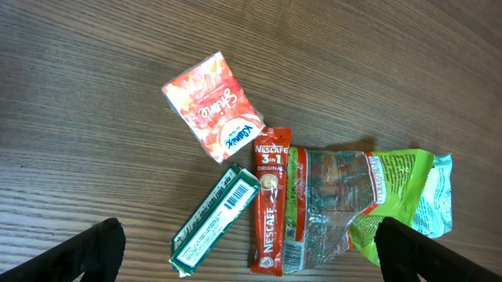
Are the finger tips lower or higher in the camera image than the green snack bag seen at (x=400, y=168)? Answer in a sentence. The finger tips are lower in the camera image.
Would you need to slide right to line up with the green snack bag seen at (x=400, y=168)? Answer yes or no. Yes.
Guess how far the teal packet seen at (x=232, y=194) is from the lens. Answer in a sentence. From where the picture was taken, the teal packet seen at (x=232, y=194) is about 8.2in away.
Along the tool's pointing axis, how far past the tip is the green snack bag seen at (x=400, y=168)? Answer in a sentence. Looking down the gripper's axis, the fingertips are behind the green snack bag seen at (x=400, y=168) by 5.9in.
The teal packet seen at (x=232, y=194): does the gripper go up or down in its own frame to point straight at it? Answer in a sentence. In the gripper's own frame, pointing straight at the teal packet seen at (x=232, y=194) requires the gripper to move down.
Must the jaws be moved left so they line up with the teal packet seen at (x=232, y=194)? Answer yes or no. Yes.
